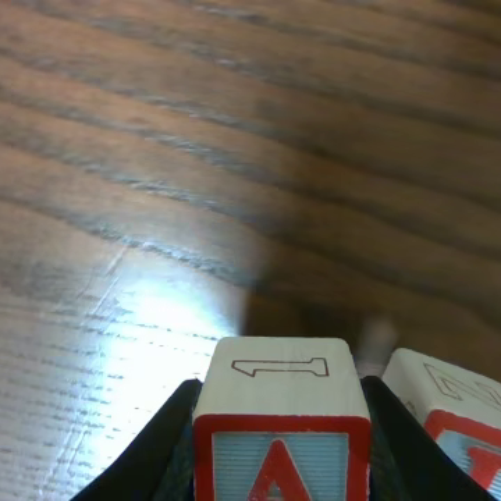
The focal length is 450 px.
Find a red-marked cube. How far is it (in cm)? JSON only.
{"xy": [283, 422], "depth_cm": 7.2}
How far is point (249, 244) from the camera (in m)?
0.114
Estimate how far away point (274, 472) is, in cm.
7.3
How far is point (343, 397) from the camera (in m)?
0.078
